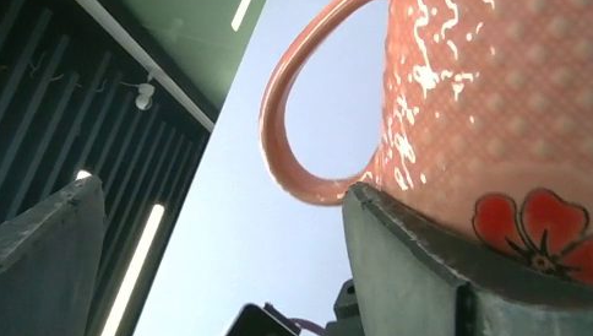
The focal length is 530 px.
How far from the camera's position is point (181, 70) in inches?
94.39

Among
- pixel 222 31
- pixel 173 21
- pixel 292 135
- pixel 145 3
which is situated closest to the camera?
pixel 292 135

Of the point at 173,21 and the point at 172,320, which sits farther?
the point at 173,21

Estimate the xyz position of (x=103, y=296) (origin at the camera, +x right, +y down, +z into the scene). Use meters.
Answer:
(-0.943, 0.625, 2.532)

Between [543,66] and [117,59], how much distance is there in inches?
88.00

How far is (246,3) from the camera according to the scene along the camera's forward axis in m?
2.105

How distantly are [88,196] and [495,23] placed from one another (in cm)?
10.5

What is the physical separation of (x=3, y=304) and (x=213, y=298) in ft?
2.471

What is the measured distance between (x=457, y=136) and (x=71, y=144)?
2.161 metres

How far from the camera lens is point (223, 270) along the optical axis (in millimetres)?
824

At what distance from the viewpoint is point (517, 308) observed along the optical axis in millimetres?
67

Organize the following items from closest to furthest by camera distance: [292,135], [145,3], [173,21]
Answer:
[292,135], [145,3], [173,21]

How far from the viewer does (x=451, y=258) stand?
9.5 centimetres

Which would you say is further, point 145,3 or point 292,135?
point 145,3

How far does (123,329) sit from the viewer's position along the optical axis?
9.080 ft

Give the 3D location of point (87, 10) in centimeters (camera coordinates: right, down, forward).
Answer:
(-74.0, -55.6, 176.8)

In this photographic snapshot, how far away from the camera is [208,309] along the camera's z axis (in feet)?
2.652

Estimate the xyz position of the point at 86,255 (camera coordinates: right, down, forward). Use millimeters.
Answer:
(-54, 22, 131)

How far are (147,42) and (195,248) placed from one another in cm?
149.7

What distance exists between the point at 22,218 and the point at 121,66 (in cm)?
226.4

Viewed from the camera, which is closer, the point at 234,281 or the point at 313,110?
the point at 234,281

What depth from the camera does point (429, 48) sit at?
125 millimetres

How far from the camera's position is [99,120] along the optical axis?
2220 millimetres
